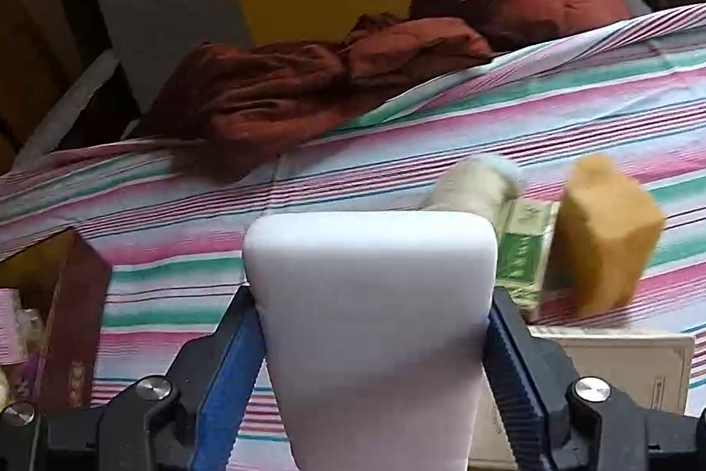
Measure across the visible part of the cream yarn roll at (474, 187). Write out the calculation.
Real size: about 4.6 cm
Endpoints: (440, 176), (513, 200)
Size in the image = sqrt((513 - 440)^2 + (200 - 176)^2) = 77 px
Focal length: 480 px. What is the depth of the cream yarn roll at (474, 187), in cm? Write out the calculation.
Depth = focal length * real size / size in the image = 480 * 4.6 / 77 = 28.7 cm
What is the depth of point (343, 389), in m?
0.115
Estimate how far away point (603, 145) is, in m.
0.313
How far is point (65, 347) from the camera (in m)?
0.266
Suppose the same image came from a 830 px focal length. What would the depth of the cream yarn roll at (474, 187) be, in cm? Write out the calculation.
Depth = focal length * real size / size in the image = 830 * 4.6 / 77 = 49.6 cm
